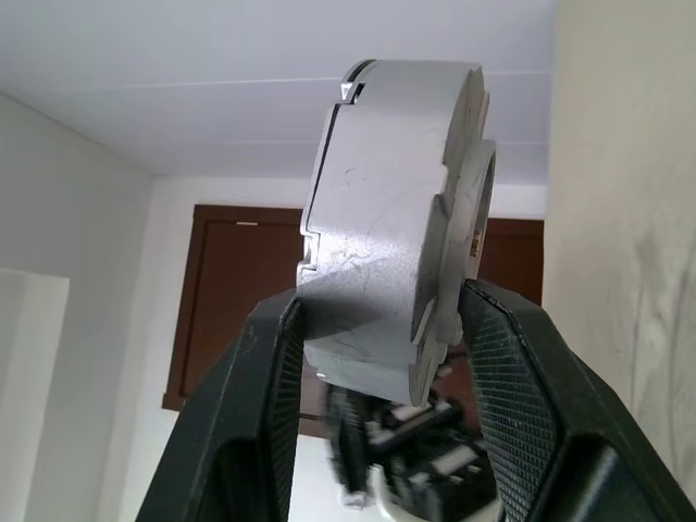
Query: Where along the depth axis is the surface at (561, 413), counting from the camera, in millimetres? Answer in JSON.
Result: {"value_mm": 60}
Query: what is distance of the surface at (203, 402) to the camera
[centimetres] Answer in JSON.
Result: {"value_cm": 6.6}
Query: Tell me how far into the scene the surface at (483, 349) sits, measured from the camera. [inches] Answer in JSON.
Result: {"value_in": 3.5}
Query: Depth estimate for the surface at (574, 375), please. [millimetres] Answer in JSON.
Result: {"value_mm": 65}
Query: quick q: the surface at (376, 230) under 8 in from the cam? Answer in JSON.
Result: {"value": true}
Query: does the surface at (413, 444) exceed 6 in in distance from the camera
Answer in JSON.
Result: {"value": true}
